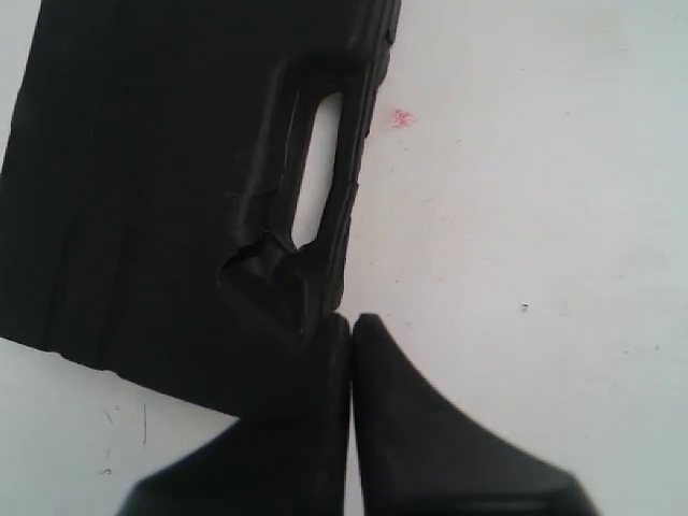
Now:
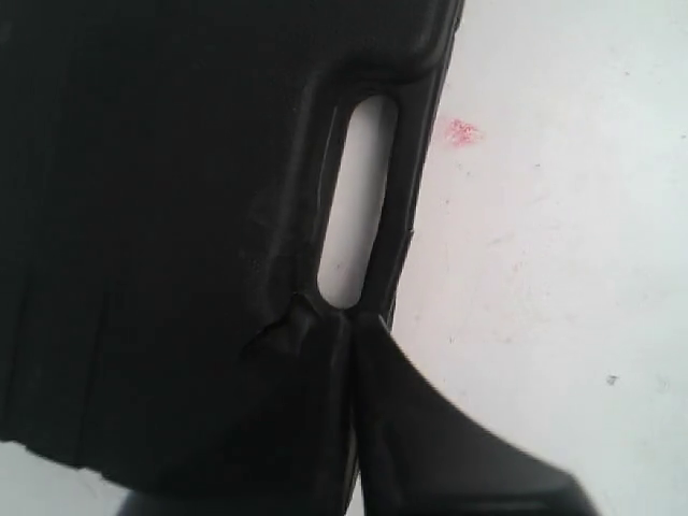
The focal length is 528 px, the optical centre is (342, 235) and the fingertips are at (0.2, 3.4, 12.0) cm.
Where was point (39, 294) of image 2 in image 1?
[78, 230]
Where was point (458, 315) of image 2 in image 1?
[401, 259]
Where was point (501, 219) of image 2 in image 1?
[432, 183]
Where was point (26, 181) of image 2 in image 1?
[73, 145]
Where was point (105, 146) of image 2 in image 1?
[130, 118]
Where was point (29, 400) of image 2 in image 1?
[67, 317]
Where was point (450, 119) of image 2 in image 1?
[392, 109]
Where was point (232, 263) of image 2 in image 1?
[218, 202]
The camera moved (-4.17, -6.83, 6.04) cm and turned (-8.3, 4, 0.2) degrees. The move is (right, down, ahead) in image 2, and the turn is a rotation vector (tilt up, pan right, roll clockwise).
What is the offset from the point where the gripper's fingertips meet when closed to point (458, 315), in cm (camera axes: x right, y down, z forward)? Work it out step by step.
Match in image 1: (401, 259)
Lens distortion: small
With the camera's turn undone = (401, 259) rotated by (8.3, -4, -0.2) degrees = (364, 182)
Parallax in y = 182 − 315 = -133 px
Pixels from centre = 182 − 235 = -53 px
Depth = (focal length × move down − pixels from centre × move ahead) / parallax = (528 × (-6.83) − (-53) × 6.04) / (-133) = (-3606.24 − (-320.12)) / (-133) = -3286.12 / (-133) = 24.7 cm
Right of the camera = (x − centre x) × depth / focal length = (458 − 342) × 24.7 / 528 = 5.4 cm
Down from the camera = (y − centre y) × depth / focal length = (315 − 235) × 24.7 / 528 = 3.7 cm
Offset = (right, down, depth) − fingertips = (5.4, 3.7, 24.7) − (0.2, 3.4, 12.0) = (5.2, 0.3, 12.7) cm
Is that point where the fingertips would close? no
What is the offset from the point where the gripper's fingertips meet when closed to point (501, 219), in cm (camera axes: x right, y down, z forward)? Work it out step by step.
Match in image 1: (432, 183)
Lens distortion: small
With the camera's turn undone = (432, 183) rotated by (8.3, -4, -0.2) degrees = (396, 105)
Parallax in y = 105 − 219 = -114 px
Pixels from centre = 105 − 235 = -130 px
Depth = (focal length × move down − pixels from centre × move ahead) / parallax = (528 × (-6.83) − (-130) × 6.04) / (-114) = (-3606.24 − (-785.2)) / (-114) = -2821.04 / (-114) = 24.7 cm
Right of the camera = (x − centre x) × depth / focal length = (501 − 342) × 24.7 / 528 = 7.4 cm
Down from the camera = (y − centre y) × depth / focal length = (219 − 235) × 24.7 / 528 = -0.7 cm
Offset = (right, down, depth) − fingertips = (7.4, -0.7, 24.7) − (0.2, 3.4, 12.0) = (7.2, -4.1, 12.7) cm
Is that point where the fingertips would close? no
